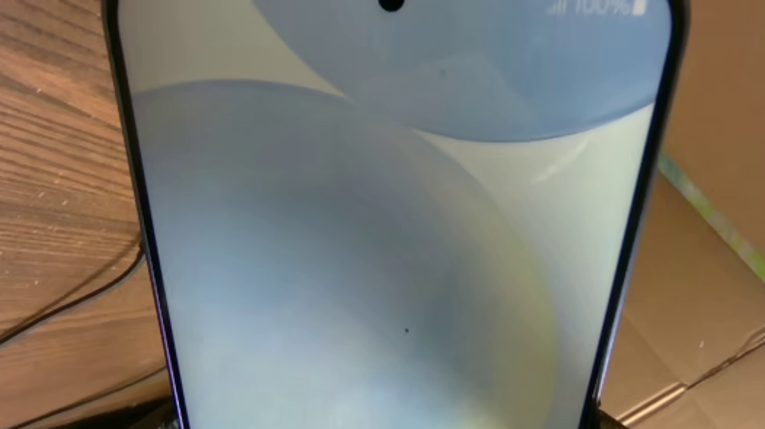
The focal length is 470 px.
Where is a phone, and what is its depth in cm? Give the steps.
Pixel: (394, 147)
Edge pixels: (150, 261), (629, 261)
Size in the image = 629 − 150 = 479 px
Actual size ≈ 7.5 cm
Distance = focal length × actual size / size in the image = 470 × 7.5 / 479 = 7.4 cm
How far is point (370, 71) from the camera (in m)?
0.07
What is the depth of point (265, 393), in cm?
8.4
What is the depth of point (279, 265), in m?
0.07
